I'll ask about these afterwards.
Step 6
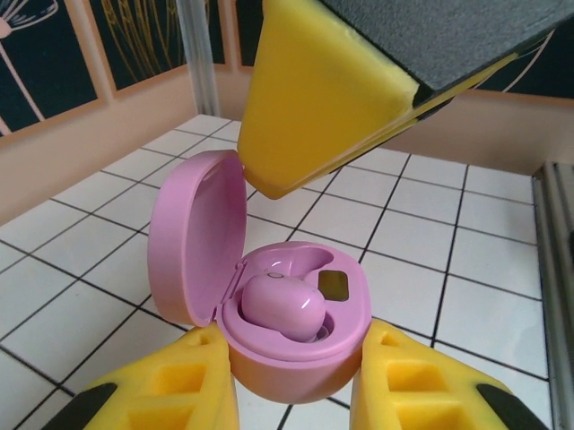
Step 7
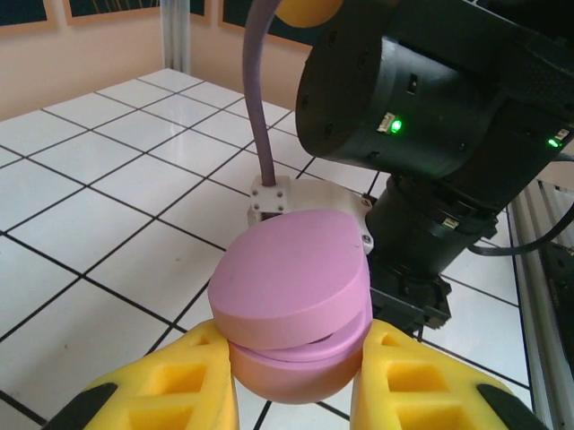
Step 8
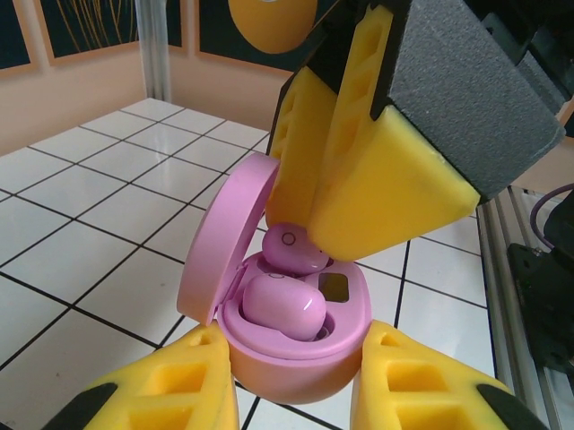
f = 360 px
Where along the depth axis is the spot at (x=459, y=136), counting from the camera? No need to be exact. 78 mm
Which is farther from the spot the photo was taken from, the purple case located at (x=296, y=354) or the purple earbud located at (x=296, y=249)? the purple earbud
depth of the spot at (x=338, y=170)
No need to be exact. 87 mm
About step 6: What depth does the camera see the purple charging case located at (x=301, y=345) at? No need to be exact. 77 mm
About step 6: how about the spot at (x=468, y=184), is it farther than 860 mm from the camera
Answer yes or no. no
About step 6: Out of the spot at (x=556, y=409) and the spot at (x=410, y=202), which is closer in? the spot at (x=556, y=409)
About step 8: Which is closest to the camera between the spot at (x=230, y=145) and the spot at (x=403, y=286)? the spot at (x=403, y=286)
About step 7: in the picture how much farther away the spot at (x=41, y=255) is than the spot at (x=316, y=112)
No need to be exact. 186 mm
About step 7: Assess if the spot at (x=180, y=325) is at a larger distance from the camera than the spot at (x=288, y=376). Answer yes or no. yes
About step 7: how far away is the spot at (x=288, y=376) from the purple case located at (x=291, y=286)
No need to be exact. 20 mm
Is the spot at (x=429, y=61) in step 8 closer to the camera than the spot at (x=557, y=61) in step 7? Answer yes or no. yes
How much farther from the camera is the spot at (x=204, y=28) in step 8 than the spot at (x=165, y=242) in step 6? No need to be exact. 644 mm
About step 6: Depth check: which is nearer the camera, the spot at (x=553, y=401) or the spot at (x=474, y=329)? the spot at (x=553, y=401)
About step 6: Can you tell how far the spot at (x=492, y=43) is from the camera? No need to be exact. 61 mm
